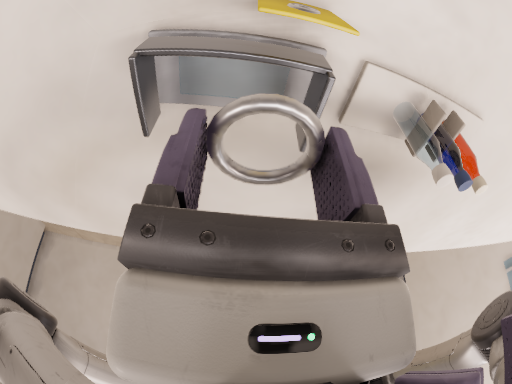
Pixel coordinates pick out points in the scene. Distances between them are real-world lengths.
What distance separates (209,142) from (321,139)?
0.058 meters

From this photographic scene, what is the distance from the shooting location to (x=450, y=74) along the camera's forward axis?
16.2 cm

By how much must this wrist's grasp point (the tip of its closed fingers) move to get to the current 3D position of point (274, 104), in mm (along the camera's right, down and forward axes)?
(3, -11, -30)

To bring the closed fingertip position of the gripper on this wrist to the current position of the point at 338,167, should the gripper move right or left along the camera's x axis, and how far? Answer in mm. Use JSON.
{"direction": "right", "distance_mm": 34}

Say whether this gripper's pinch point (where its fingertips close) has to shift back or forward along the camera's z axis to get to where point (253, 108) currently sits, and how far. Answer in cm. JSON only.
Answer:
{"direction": "back", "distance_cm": 2.9}

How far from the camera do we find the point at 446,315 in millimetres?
2056

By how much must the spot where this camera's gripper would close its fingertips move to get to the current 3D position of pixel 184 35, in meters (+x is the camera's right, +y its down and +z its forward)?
(-0.062, -0.097, 0.021)

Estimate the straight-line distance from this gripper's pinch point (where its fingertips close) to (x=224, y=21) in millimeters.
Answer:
116

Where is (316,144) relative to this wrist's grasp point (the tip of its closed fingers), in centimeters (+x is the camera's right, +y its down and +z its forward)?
(2.7, 0.3, -1.2)

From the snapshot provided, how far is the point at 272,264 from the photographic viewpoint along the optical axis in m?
0.061

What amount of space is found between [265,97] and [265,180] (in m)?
0.058

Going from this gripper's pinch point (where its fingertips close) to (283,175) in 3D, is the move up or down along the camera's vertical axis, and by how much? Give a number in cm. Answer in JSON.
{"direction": "down", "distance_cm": 1.8}

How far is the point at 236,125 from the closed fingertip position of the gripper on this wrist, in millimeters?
125

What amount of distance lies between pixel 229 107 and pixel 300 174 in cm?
5.9

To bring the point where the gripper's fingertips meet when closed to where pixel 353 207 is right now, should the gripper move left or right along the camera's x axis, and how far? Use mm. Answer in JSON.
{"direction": "right", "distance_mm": 34}

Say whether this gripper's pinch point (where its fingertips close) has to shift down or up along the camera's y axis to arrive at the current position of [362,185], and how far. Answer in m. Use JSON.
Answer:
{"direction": "down", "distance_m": 0.025}

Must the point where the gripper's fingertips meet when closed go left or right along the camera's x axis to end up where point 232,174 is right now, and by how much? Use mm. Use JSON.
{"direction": "left", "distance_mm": 19}

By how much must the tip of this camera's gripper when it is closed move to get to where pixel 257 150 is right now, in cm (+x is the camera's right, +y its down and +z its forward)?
(-0.3, -2.1, 14.5)

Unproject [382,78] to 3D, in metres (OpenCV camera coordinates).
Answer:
(0.119, -0.107, 0.176)

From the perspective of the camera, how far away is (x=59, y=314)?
216.1 centimetres
